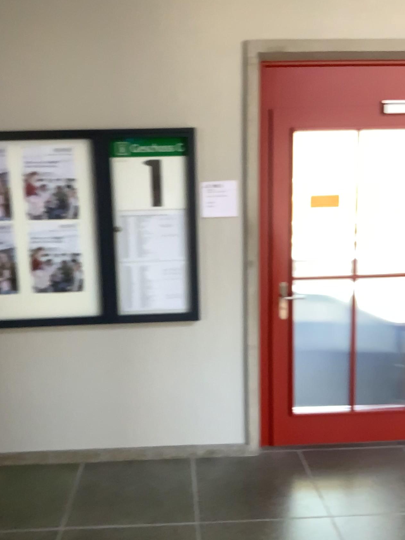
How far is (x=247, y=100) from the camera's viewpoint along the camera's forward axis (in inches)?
117

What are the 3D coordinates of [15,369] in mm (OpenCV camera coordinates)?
(-1138, 603, 3119)

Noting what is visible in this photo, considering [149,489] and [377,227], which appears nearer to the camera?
[149,489]

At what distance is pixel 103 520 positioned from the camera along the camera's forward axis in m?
2.60

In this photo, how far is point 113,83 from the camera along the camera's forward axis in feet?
9.55

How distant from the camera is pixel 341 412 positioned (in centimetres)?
335

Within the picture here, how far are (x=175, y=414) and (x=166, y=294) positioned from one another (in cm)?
76

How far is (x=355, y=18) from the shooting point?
2.93m

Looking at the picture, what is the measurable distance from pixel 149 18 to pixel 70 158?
0.89 m

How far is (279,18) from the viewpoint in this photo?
292cm

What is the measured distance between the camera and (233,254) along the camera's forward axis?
10.2ft

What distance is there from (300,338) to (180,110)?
1560 mm

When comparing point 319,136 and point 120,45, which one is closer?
point 120,45

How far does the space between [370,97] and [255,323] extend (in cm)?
151

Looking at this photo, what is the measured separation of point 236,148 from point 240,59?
0.49 metres

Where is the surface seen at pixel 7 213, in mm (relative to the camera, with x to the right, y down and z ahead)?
(-1125, -329, 2977)

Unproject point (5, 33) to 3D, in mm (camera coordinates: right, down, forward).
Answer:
(-1082, -1300, 2832)

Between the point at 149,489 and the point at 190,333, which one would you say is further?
the point at 190,333

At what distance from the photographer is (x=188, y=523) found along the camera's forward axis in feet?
8.46

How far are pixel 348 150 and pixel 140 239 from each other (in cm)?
135

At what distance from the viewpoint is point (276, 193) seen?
3130 mm
